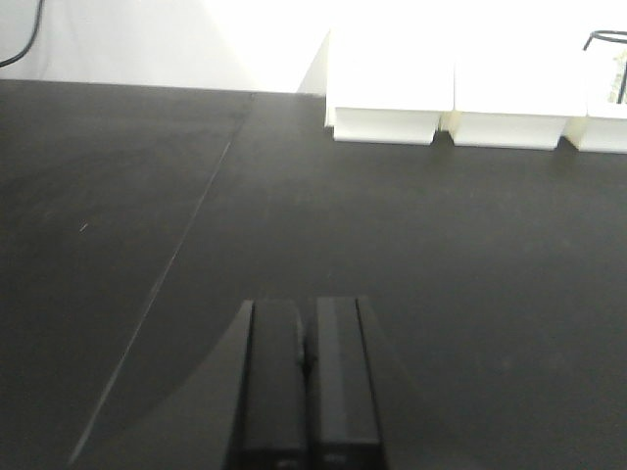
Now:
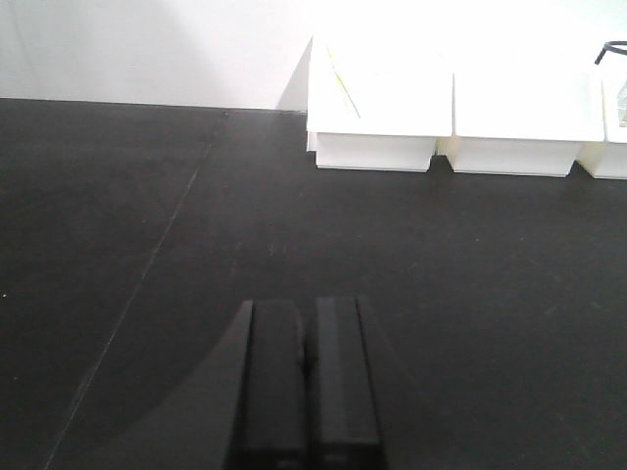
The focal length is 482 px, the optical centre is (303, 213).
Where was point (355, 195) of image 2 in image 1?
[367, 161]
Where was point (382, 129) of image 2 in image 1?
[392, 105]
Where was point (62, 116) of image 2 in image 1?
[109, 96]
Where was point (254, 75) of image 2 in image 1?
[278, 62]
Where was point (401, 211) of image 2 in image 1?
[406, 173]
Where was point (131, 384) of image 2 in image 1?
[190, 286]
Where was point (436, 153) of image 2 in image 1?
[439, 128]
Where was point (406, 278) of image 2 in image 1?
[408, 222]
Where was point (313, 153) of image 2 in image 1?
[331, 127]
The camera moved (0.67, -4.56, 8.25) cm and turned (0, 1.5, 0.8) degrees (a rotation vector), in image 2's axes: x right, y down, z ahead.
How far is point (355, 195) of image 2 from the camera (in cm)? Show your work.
Match in image 1: (367, 161)
Lens distortion: small
Without the rotation = (367, 161) rotated by (0, -1.5, -0.8) degrees = (353, 160)
Shift in y = 160 − 195 = -35 px
Pixels from centre = 160 − 213 = -53 px
Depth = (focal length × move down − pixels from centre × move ahead) / shift = (482 × (-4.56) − (-53) × 8.25) / (-35) = (-2197.92 − (-437.25)) / (-35) = -1760.67 / (-35) = 50.3 cm
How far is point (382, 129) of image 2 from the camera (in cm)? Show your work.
Match in image 1: (392, 105)
Lens distortion: small
Without the rotation = (392, 105) rotated by (0, -1.5, -0.8) degrees = (378, 104)
Shift in y = 104 − 129 = -25 px
Pixels from centre = 104 − 213 = -109 px
Depth = (focal length × move down − pixels from centre × move ahead) / shift = (482 × (-4.56) − (-109) × 8.25) / (-25) = (-2197.92 − (-899.25)) / (-25) = -1298.67 / (-25) = 51.9 cm
